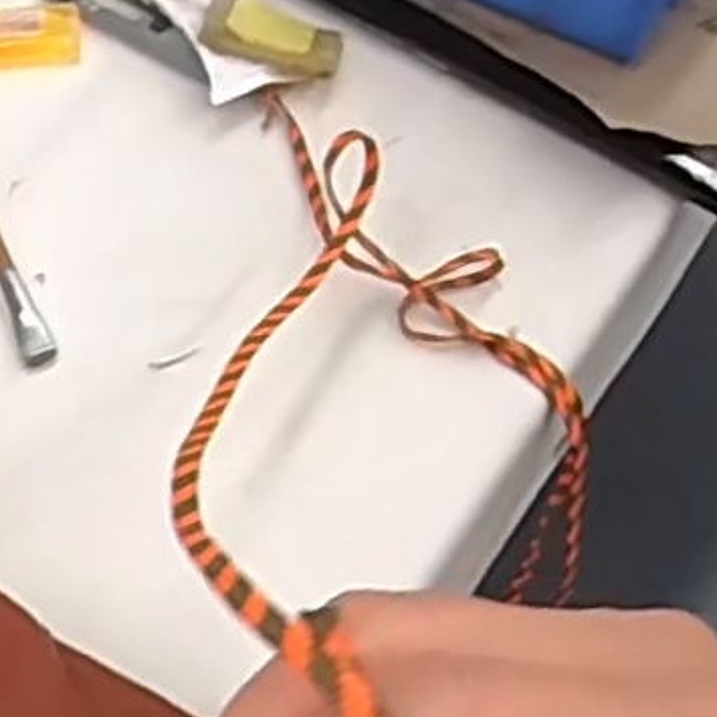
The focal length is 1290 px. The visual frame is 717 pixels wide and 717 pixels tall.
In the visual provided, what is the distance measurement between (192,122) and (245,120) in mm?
18

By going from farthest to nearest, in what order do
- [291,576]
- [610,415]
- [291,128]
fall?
[610,415] → [291,128] → [291,576]

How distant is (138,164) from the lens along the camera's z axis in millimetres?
429

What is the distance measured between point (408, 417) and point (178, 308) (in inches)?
3.10

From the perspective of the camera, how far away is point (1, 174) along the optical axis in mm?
423

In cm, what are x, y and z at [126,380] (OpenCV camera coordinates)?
(-7.0, 0.7, 38.4)

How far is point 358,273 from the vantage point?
391 millimetres

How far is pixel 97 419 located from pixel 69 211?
0.078 meters

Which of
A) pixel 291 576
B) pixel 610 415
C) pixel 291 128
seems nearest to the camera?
pixel 291 576

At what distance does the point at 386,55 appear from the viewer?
17.76 inches

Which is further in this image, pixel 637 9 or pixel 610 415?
pixel 610 415

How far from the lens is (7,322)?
391mm

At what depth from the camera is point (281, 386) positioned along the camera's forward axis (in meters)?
0.385

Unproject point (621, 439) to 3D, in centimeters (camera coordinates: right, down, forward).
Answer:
(36.0, 11.1, 176.5)

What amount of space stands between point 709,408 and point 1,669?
1497mm

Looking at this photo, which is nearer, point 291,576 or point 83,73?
point 291,576

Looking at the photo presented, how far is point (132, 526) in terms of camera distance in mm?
361

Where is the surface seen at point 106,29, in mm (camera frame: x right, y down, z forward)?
(-88, -114, 456)

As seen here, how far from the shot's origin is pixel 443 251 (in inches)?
16.58

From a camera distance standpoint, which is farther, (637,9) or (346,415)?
(637,9)

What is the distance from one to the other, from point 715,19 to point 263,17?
0.527 feet

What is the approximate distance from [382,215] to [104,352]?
10.4 centimetres

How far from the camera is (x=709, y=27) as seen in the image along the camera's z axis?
0.465m
